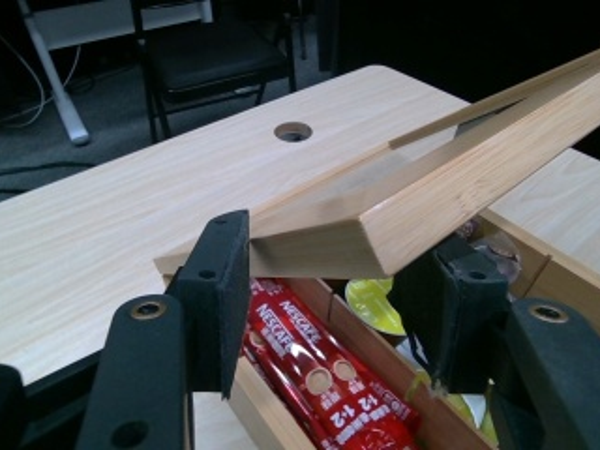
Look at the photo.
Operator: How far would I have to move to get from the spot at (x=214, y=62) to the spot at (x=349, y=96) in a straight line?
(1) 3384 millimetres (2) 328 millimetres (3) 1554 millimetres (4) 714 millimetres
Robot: 4
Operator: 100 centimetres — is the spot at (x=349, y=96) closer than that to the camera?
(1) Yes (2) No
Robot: 1
